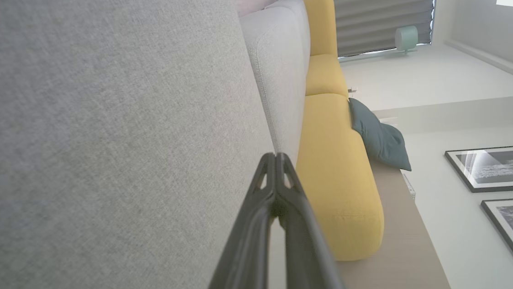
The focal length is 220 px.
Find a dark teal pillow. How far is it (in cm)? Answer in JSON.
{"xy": [379, 137], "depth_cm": 130.4}
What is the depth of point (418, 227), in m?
0.973
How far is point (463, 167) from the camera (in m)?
1.518
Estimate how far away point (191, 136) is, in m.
0.198
